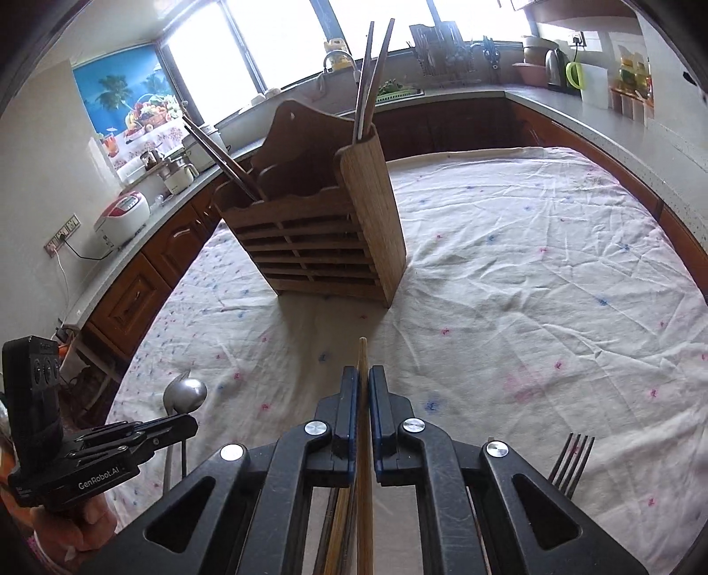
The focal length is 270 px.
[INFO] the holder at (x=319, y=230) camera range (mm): 199
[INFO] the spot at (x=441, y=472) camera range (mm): 57
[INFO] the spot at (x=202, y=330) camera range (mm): 307
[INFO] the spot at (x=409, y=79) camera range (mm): 1108
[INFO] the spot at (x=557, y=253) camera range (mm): 213
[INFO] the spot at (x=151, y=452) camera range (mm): 125
